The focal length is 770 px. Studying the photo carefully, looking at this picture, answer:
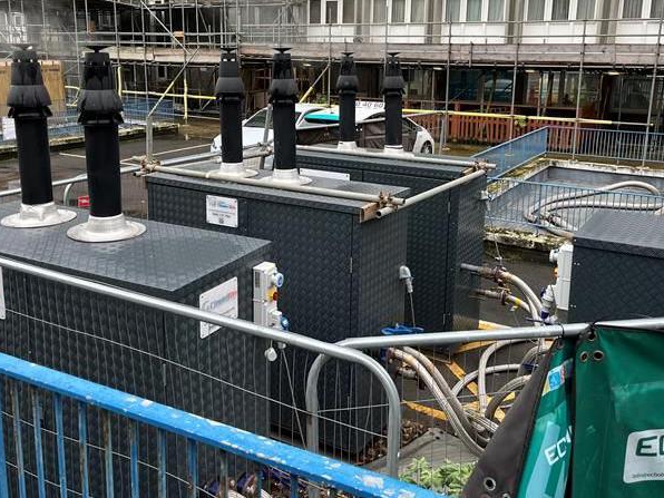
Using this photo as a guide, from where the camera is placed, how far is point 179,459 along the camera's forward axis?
353cm

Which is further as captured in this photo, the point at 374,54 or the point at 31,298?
the point at 374,54

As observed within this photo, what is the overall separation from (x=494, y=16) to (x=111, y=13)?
16936 millimetres

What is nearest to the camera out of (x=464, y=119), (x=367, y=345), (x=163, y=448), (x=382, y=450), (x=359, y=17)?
(x=163, y=448)

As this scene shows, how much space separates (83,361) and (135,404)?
1.28 metres

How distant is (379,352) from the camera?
5.07 meters

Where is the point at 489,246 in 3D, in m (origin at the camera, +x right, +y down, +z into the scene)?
(2.36, -0.03, 11.57)

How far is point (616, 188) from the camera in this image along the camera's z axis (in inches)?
475

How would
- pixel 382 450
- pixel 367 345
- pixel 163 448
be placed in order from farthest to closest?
1. pixel 382 450
2. pixel 367 345
3. pixel 163 448

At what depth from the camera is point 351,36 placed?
26.0 m

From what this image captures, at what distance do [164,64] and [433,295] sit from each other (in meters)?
24.4

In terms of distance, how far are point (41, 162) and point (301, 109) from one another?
10.5m

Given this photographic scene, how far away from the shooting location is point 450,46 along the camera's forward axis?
21.6 m

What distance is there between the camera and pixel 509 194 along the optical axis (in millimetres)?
12255

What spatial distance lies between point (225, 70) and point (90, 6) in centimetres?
2932

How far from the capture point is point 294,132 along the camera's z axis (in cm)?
588

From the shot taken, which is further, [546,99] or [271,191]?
[546,99]

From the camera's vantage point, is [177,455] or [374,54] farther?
[374,54]

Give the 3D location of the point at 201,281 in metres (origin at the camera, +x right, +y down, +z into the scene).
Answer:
(-0.61, 0.15, 3.55)

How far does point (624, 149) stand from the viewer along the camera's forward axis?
19757 millimetres

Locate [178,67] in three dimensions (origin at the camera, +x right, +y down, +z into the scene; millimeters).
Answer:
(-6209, -7358, 30833)

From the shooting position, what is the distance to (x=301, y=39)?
28727mm

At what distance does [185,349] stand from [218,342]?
10.1 inches
